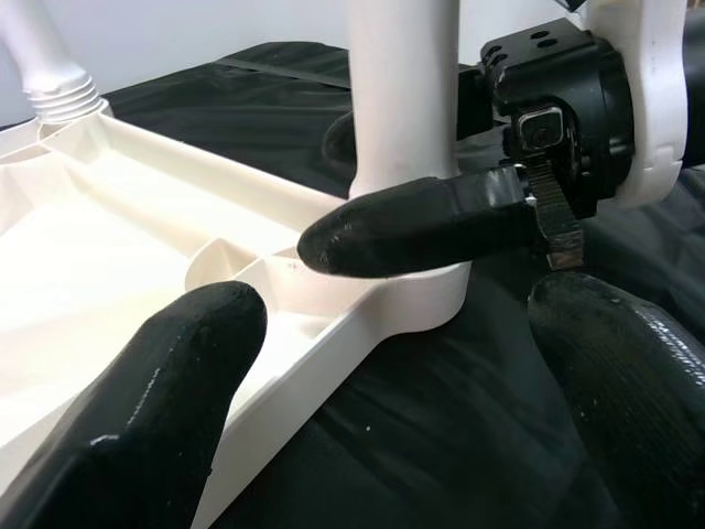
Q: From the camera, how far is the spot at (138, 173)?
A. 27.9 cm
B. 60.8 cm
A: A
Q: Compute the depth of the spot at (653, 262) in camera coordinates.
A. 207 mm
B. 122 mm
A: A
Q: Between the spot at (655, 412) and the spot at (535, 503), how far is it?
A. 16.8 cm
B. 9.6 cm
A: B
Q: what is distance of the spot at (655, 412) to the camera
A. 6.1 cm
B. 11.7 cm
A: A
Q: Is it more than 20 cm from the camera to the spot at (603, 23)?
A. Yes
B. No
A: B
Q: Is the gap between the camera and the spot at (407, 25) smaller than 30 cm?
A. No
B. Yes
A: B
